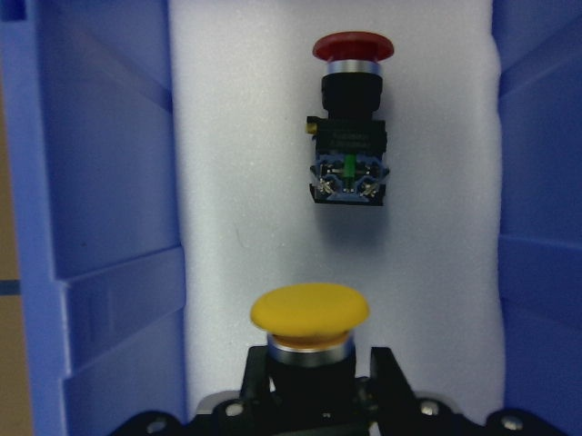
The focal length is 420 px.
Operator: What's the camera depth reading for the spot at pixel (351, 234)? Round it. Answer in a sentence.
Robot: The camera is separated from the spot at pixel (351, 234) by 23 centimetres.
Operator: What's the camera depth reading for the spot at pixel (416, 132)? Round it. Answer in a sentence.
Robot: The camera is separated from the spot at pixel (416, 132) by 22 centimetres.
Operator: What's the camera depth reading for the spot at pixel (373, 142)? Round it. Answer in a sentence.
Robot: The camera is separated from the spot at pixel (373, 142) by 19 centimetres.
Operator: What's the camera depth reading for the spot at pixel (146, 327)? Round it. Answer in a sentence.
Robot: The camera is separated from the spot at pixel (146, 327) by 18 centimetres.
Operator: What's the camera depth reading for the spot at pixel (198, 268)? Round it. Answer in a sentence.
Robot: The camera is separated from the spot at pixel (198, 268) by 23 centimetres.
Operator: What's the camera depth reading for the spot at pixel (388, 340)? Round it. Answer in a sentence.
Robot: The camera is separated from the spot at pixel (388, 340) by 23 centimetres.
